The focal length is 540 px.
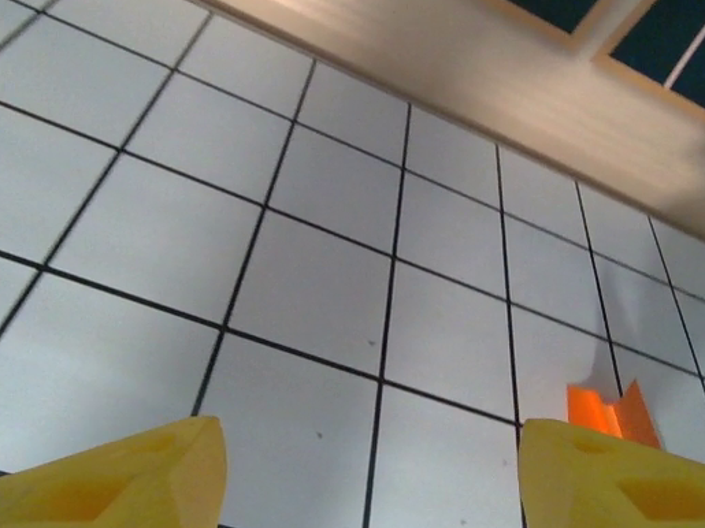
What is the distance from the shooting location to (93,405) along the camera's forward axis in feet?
0.85

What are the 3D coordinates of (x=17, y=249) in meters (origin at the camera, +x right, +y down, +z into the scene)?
(-0.177, -0.008, 0.287)

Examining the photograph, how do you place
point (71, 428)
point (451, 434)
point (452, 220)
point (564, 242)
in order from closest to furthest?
point (71, 428)
point (451, 434)
point (452, 220)
point (564, 242)

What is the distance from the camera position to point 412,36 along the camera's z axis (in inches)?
20.03

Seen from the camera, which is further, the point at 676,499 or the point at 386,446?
the point at 386,446

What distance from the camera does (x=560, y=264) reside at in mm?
472

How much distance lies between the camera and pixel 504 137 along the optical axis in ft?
1.84

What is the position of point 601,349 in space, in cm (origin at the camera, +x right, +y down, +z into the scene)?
(20.0, 6.8, 43.0)

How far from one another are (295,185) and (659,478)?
347 mm

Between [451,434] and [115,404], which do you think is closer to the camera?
[115,404]

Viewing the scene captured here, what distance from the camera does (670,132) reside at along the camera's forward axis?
55.0 centimetres

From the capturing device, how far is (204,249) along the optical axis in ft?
1.10

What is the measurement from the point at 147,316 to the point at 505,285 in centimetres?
26.8

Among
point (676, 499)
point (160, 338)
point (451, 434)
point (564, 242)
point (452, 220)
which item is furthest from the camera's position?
point (564, 242)

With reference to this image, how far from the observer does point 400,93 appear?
0.54 meters

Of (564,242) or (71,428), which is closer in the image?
(71,428)

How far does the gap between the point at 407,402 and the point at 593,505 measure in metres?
0.27

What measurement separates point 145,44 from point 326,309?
0.846 ft

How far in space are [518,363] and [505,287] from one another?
6.5 cm

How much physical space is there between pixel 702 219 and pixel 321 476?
0.57 metres

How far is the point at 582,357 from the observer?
0.42 m

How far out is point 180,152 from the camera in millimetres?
371

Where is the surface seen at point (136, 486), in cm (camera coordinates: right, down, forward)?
(-2.7, 2.8, 7.0)
